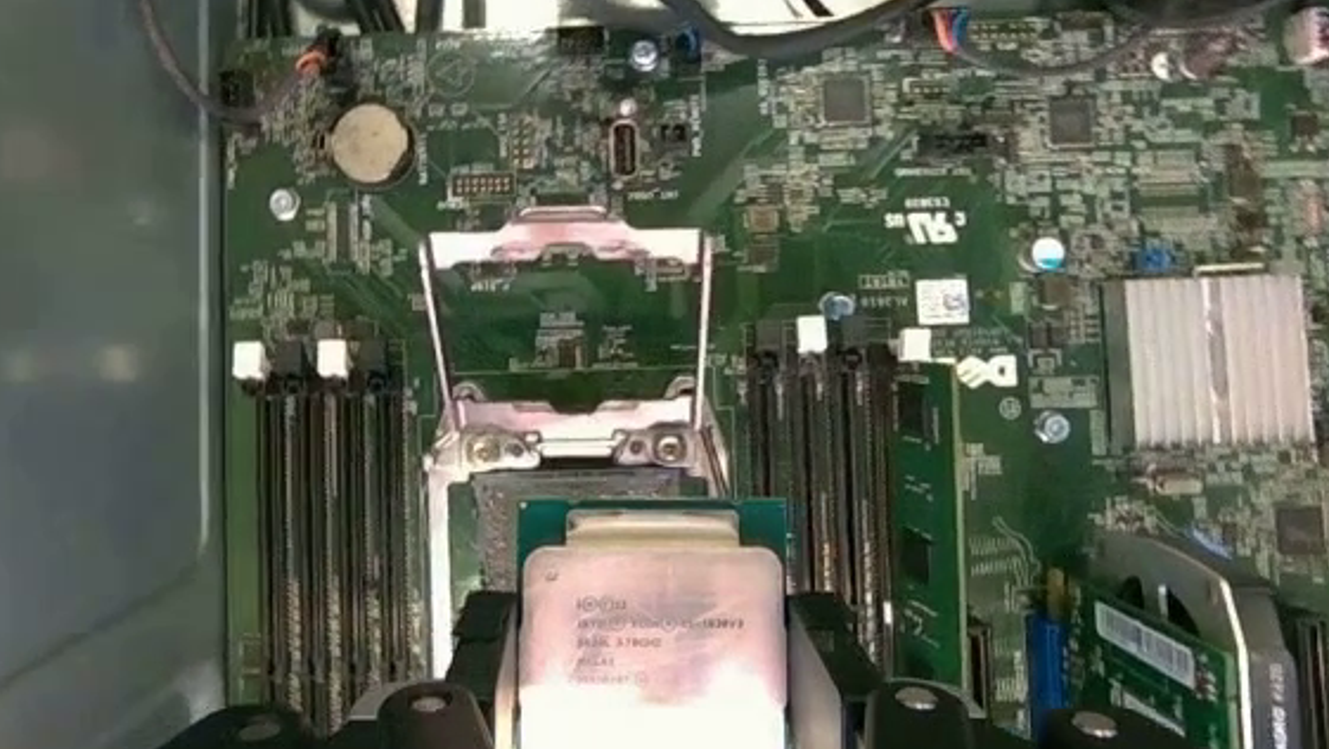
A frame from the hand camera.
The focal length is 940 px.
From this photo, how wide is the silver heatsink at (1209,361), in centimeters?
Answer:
Roughly 4.6 cm
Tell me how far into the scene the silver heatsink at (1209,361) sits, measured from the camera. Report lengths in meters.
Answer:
Roughly 0.225 m
